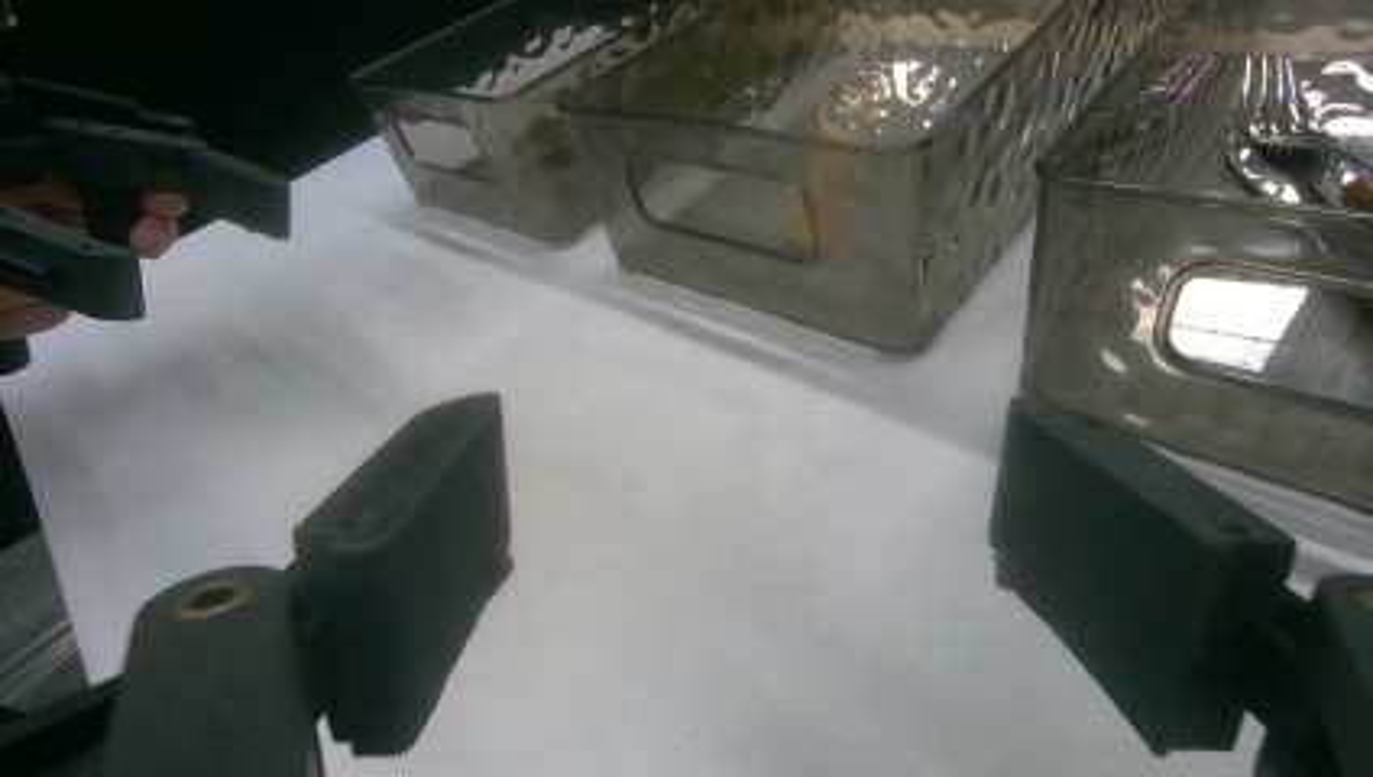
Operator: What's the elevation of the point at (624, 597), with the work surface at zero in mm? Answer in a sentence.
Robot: It's 0 millimetres up.
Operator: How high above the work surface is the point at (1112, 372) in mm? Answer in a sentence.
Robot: It's 24 millimetres up.
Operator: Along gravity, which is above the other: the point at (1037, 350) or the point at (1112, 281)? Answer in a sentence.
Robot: It's the point at (1112, 281).
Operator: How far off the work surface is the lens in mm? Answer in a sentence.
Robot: The camera is at 168 millimetres.
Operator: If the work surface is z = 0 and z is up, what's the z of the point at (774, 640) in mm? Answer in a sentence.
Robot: Its height is 0 millimetres.
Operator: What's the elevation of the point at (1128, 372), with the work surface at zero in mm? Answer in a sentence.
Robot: Its height is 26 millimetres.
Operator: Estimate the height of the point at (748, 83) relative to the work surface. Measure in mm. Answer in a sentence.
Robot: It's 37 millimetres up.
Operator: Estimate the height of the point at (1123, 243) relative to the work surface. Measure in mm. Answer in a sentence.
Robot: It's 64 millimetres up.
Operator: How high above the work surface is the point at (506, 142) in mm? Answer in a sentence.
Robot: It's 56 millimetres up.
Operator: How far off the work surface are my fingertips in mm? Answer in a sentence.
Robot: I'd estimate 87 millimetres.
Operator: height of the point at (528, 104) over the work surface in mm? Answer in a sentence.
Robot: It's 69 millimetres up.
